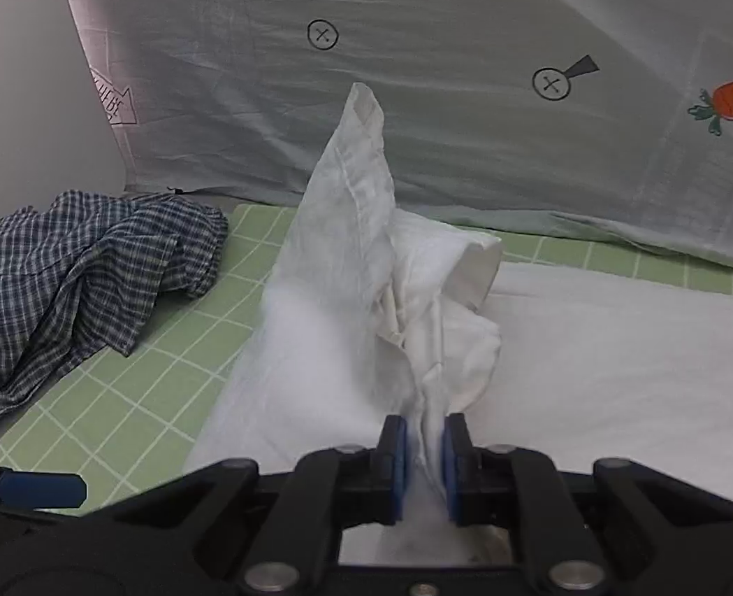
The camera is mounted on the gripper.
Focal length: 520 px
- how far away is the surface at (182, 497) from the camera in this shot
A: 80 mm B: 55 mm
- A
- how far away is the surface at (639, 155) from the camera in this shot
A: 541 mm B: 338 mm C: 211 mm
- B
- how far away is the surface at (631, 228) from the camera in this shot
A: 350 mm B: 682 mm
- A
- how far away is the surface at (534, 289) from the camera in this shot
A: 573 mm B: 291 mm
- B
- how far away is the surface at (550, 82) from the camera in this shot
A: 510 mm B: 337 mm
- B
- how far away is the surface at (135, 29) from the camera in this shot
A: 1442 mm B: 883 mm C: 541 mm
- C
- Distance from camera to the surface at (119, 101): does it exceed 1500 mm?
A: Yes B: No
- B
